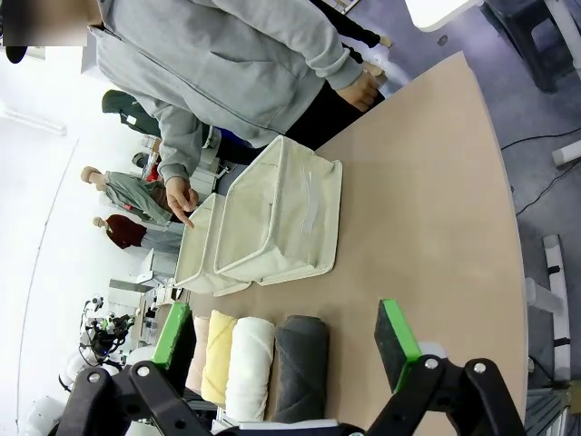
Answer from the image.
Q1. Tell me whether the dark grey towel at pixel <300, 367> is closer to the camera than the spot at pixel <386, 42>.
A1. Yep.

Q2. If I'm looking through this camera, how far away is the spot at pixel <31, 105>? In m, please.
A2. Approximately 4.30 meters.

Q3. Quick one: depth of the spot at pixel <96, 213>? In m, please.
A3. It's 5.13 meters away.

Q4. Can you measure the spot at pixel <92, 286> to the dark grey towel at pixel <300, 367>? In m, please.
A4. The distance is about 5.25 meters.

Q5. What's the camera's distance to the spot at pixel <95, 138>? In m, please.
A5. Its depth is about 5.51 meters.

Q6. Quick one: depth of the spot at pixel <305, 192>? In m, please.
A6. It's about 0.56 meters away.

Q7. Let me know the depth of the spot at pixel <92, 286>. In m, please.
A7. It's about 4.54 meters away.

